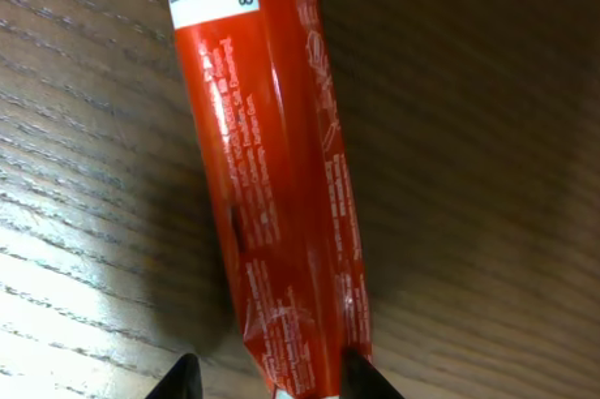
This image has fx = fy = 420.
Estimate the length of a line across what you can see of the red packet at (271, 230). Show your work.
True size ≈ 2.9 cm
Opposite edges: (221, 240), (355, 214)
Size in pixels = √((355 − 221)² + (240 − 214)²) = 136 px
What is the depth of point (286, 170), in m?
0.08
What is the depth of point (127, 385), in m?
0.10
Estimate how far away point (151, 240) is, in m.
0.09
